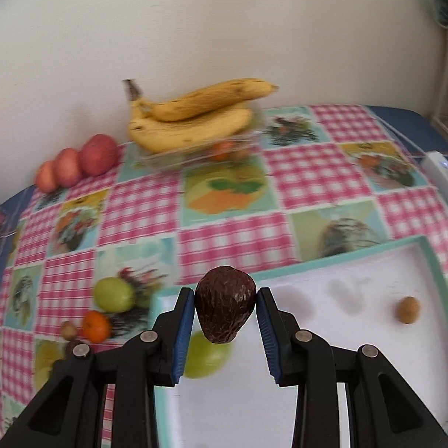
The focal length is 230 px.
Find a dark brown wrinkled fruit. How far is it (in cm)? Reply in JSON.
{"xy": [224, 292], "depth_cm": 11.2}
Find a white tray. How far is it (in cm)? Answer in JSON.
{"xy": [235, 414], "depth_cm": 15.2}
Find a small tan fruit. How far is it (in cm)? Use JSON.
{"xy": [408, 308], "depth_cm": 15.2}
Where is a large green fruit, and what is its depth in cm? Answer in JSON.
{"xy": [112, 292], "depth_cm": 20.3}
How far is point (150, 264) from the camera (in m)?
0.248
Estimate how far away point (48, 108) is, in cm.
30.5
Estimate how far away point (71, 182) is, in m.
0.361
